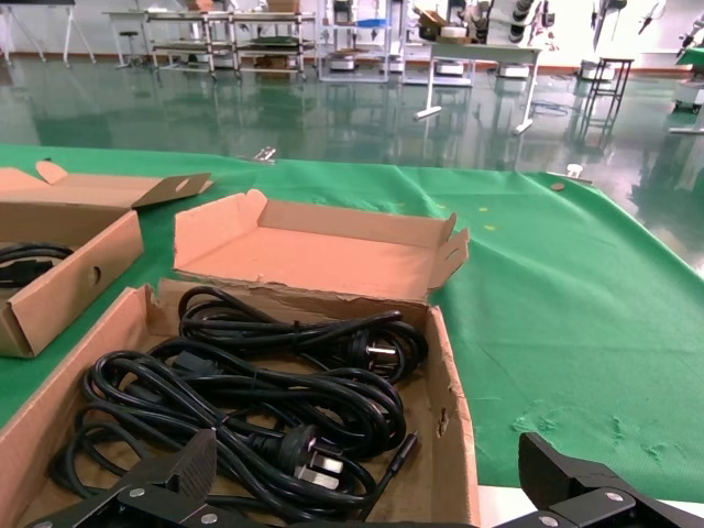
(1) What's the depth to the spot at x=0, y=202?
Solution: 0.468 m, roughly.
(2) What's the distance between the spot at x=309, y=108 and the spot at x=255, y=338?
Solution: Just about 3.546 m.
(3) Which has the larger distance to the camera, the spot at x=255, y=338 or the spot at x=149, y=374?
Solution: That's the spot at x=255, y=338.
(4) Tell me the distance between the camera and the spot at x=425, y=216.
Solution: I'd estimate 0.551 m.
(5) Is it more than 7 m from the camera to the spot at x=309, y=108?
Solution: No
